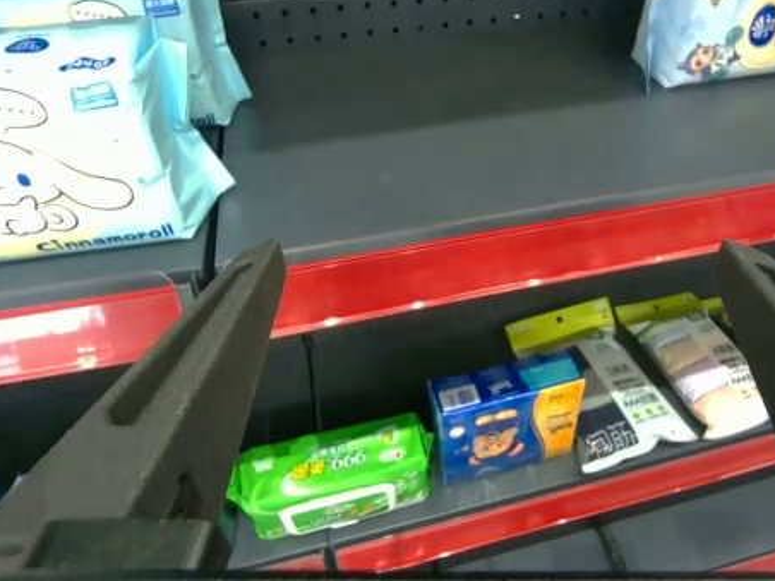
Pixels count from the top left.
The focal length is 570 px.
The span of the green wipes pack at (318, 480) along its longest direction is 8 inches.
